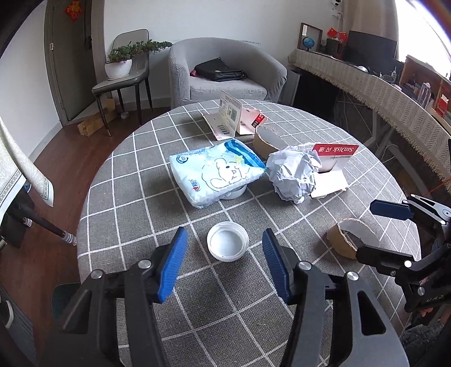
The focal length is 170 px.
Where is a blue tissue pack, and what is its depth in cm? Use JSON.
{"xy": [217, 170], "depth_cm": 14.4}
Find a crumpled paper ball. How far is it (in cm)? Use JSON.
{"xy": [293, 173], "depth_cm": 14.6}
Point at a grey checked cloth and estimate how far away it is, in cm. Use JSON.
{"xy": [141, 197], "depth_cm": 15.4}
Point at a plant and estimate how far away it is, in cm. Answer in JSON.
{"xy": [121, 62], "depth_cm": 81.7}
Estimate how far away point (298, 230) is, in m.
0.14
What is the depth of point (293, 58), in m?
1.18
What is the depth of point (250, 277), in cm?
11.5
